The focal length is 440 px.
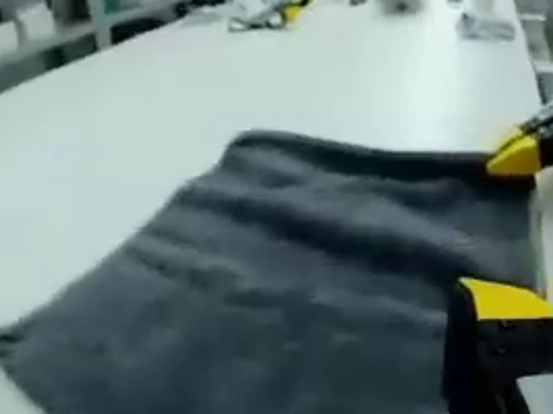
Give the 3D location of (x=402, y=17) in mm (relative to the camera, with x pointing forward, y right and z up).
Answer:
(1012, 337, 455)

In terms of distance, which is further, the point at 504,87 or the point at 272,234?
the point at 504,87

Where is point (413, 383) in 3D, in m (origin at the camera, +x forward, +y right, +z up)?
(0.236, 0.082, -0.106)

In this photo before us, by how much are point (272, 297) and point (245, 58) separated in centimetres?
68.5

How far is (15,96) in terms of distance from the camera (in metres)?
0.91

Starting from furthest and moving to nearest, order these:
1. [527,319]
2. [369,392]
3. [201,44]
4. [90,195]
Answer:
[201,44], [90,195], [369,392], [527,319]

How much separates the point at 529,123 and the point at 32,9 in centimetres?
270.5

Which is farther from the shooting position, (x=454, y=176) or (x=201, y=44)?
(x=201, y=44)

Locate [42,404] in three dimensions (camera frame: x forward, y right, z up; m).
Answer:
(0.239, -0.140, -0.139)

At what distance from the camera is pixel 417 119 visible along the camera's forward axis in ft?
1.73

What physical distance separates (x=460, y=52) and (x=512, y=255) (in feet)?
1.83

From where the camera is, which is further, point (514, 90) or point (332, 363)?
point (514, 90)

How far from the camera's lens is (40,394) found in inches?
9.58

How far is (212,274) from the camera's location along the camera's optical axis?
332mm

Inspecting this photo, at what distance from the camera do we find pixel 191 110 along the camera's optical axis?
66.0 centimetres

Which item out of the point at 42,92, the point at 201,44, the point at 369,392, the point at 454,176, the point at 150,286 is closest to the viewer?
the point at 369,392

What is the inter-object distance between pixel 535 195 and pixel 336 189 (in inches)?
7.09

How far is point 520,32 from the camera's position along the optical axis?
0.78 meters

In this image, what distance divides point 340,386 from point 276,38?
2.974 ft

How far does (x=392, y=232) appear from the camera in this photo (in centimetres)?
32.7

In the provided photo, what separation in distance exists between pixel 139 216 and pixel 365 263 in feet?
0.75

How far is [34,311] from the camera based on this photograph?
300 millimetres

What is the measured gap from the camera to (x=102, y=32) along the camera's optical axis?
92.82 inches
